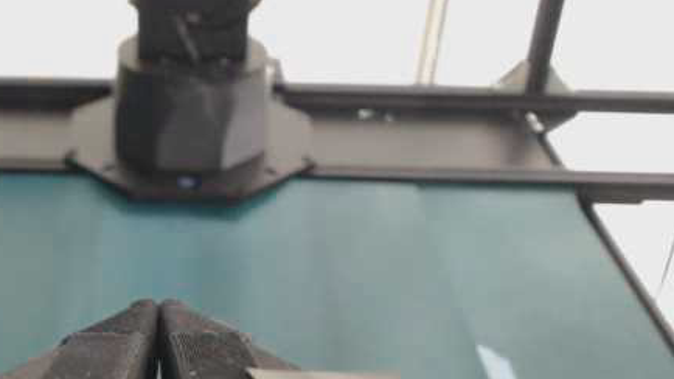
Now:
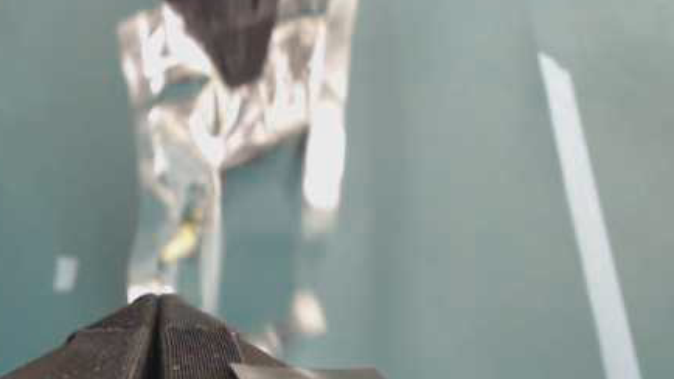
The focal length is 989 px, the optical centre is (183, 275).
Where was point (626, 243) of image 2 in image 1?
out of view
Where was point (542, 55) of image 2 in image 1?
[481, 347]
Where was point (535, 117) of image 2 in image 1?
out of view
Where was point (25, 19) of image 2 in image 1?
[1, 355]
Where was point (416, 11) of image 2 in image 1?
[359, 317]
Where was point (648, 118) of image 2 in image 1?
out of view
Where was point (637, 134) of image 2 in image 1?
out of view
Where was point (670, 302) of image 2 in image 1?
out of view
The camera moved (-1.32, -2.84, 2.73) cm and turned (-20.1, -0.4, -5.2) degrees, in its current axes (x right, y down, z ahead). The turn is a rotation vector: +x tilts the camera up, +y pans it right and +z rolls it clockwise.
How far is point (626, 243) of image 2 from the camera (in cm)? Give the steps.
Match in image 1: out of view, so can't triangulate
Depth by eye ≈ 49.9 cm
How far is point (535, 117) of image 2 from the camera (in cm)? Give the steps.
Match in image 1: out of view, so can't triangulate
Depth by eye ≈ 55.1 cm
